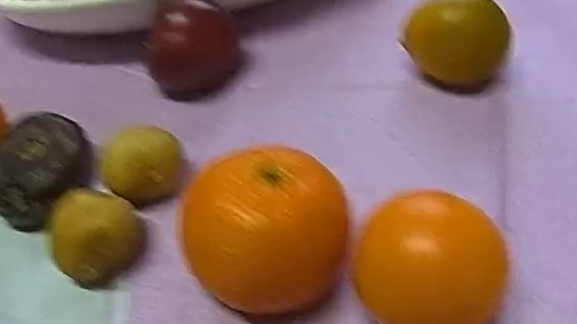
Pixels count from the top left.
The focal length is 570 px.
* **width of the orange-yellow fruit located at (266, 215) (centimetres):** 4.3
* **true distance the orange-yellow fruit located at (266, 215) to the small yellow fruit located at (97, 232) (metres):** 0.056
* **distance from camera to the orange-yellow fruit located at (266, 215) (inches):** 5.2
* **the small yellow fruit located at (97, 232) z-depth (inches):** 5.9
